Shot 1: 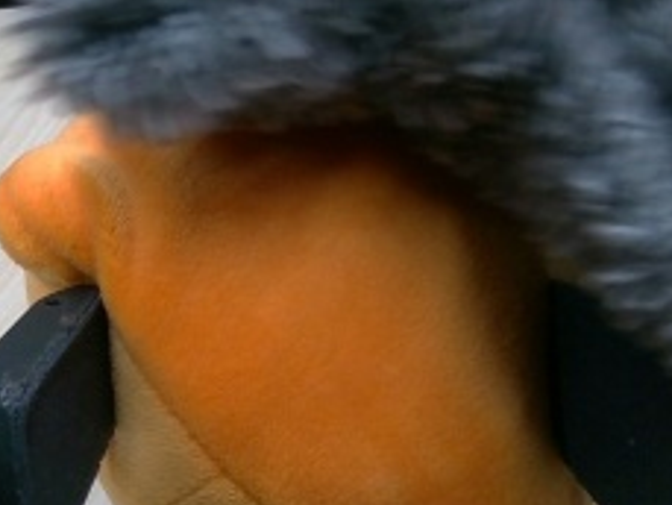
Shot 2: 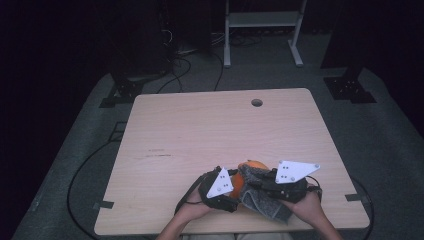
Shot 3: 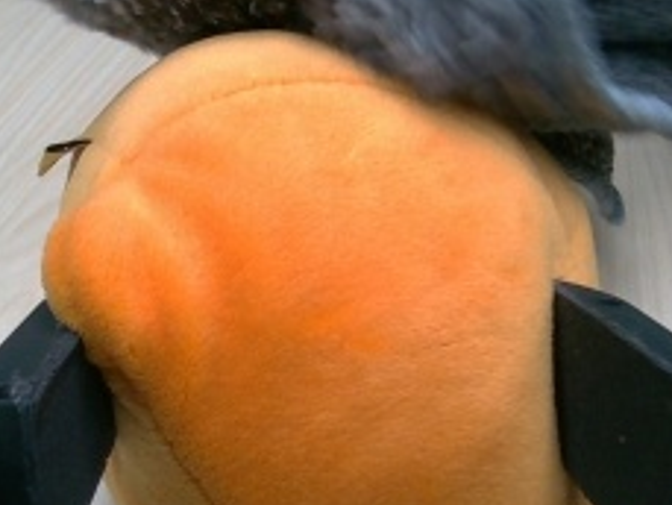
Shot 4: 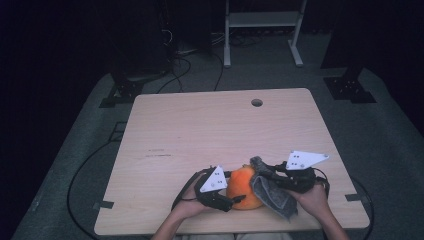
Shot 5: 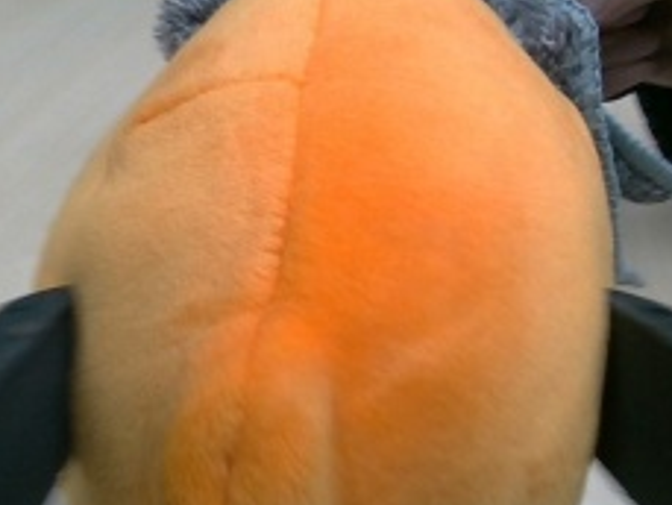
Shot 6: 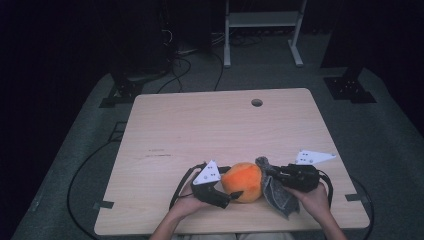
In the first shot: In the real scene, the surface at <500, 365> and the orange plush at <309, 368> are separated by 2.5 centimetres, point to point.
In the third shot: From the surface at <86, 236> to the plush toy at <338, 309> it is 3.3 centimetres.
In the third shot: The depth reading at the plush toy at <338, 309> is 7.8 centimetres.
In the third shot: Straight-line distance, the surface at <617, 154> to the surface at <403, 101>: 20.3 centimetres.
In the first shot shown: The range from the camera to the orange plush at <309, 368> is 7.4 centimetres.
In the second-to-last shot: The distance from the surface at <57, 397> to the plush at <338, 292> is 3.7 centimetres.
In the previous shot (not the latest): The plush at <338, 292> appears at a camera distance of 7.2 centimetres.
